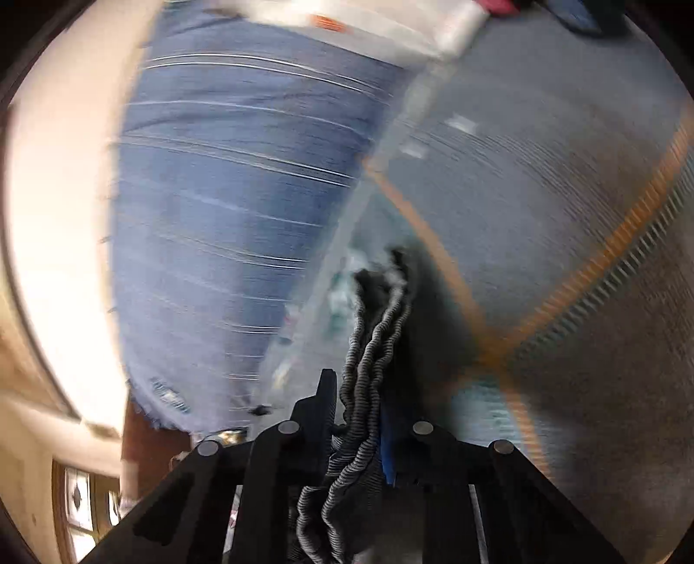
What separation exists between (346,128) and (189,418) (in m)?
0.882

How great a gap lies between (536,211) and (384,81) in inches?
10.89

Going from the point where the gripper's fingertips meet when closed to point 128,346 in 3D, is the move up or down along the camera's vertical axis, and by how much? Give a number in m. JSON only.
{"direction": "down", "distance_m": 0.080}

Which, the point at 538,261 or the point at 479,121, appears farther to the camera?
the point at 479,121

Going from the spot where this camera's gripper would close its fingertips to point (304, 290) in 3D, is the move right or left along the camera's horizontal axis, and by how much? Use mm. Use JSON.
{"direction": "left", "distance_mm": 61}

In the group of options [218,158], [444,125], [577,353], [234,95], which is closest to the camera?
[577,353]

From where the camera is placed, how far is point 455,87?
0.133 metres

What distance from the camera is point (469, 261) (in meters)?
0.118

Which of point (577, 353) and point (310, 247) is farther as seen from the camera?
point (310, 247)

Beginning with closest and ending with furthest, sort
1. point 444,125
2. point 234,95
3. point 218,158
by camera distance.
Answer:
point 444,125
point 234,95
point 218,158

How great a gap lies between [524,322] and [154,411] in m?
1.068

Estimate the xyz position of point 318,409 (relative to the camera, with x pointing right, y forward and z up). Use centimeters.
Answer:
(-1.1, 8.7, -3.7)

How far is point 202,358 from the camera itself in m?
0.512

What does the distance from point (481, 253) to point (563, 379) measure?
0.067 metres

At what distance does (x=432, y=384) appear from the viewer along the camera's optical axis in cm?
12.6

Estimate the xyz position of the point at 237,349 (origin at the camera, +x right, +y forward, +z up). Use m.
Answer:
(-0.224, 0.495, -0.093)

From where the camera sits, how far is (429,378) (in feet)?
0.421

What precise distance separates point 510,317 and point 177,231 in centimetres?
43.9

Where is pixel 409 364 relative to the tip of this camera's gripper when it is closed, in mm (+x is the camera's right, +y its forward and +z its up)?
(31, 14, 3)

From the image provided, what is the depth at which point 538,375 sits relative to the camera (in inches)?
3.17

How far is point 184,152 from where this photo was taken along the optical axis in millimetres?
275

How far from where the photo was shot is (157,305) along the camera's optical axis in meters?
0.437

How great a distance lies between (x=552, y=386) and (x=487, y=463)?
0.041 metres

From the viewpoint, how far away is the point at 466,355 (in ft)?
0.367

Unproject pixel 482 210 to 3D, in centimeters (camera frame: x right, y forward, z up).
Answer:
(6.4, 11.2, 4.5)

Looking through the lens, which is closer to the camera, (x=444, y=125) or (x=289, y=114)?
(x=444, y=125)

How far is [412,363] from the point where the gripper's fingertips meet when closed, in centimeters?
3.5
